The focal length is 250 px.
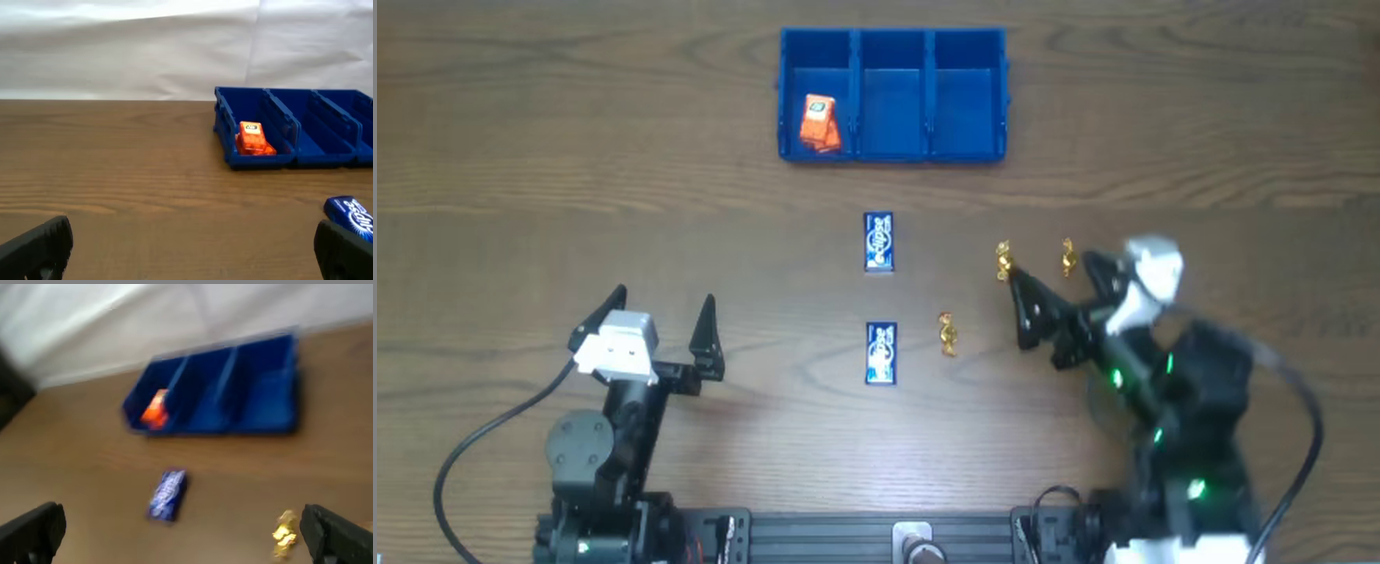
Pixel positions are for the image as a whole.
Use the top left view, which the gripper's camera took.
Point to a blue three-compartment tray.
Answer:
[318, 152]

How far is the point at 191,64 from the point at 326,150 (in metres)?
0.325

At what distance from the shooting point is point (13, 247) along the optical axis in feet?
0.240

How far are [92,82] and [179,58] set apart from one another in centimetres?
20.5

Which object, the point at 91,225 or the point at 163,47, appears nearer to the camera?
the point at 91,225

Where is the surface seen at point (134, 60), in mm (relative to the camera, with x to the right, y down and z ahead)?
(-112, -174, 549)

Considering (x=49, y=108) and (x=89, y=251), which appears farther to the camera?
(x=49, y=108)

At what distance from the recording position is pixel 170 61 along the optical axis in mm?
555

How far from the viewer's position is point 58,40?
52.0cm

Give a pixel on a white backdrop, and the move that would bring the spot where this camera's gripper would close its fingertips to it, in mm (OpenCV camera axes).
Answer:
(101, 39), offset (-177, -245, 426)

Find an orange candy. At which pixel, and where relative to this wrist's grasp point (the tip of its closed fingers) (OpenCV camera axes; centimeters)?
(255, 138), offset (10.6, -3.8, 29.5)

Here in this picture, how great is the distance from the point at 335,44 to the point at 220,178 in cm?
43.8

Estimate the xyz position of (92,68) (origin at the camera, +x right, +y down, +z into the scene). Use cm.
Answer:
(-20.7, -15.8, 55.3)

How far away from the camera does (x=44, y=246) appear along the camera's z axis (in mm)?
85

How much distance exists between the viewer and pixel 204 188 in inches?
14.21

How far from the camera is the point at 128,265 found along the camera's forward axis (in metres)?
0.258

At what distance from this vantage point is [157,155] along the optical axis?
423 millimetres

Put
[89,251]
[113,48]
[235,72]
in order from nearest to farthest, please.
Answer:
1. [89,251]
2. [113,48]
3. [235,72]

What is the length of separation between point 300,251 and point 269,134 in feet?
0.681

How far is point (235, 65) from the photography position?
0.570 metres
